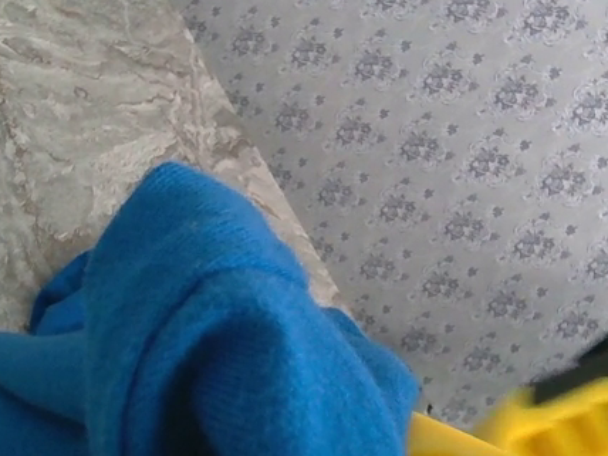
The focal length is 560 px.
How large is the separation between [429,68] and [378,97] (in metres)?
0.07

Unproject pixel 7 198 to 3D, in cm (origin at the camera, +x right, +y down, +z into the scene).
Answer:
(-20.0, -2.0, 38.0)

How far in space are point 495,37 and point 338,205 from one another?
0.931ft

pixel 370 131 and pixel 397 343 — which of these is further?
pixel 397 343

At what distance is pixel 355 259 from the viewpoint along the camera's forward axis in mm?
762

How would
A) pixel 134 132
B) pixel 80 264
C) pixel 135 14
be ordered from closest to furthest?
pixel 80 264 → pixel 134 132 → pixel 135 14

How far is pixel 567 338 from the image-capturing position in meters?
0.69

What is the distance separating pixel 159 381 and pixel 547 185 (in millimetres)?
666

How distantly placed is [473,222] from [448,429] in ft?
2.12

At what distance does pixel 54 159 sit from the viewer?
42.6cm

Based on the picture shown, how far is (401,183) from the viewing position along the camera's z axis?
710 millimetres

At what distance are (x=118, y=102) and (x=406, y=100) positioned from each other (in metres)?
0.34

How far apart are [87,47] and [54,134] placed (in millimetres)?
120

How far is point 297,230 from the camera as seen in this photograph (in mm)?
689

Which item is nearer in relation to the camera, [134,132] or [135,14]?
[134,132]

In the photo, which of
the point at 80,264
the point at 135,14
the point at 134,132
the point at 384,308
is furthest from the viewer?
the point at 384,308

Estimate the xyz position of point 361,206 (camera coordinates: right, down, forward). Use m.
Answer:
(0.077, -0.029, 0.739)

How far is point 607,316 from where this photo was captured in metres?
0.66

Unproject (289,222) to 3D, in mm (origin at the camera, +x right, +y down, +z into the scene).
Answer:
(-18, -7, 678)

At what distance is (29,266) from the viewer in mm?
371

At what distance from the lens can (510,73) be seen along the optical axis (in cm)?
62.6

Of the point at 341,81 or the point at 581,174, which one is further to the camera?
the point at 341,81

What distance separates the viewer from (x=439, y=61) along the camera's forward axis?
0.65m
